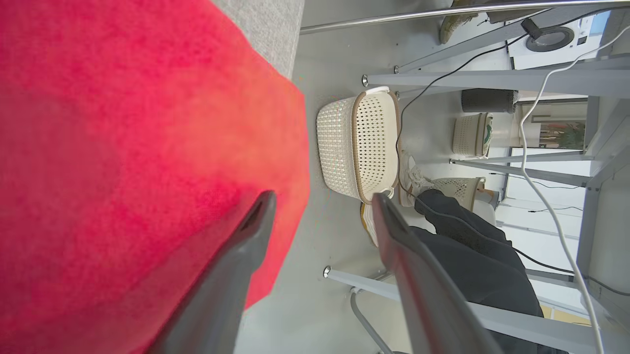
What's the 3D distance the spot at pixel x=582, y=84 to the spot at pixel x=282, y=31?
Approximately 59.1 centimetres
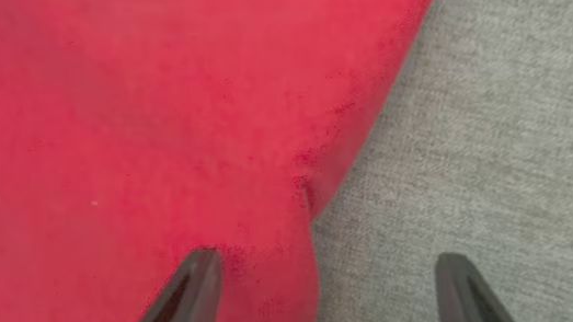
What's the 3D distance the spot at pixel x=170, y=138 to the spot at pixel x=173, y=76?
Approximately 1.4 centimetres
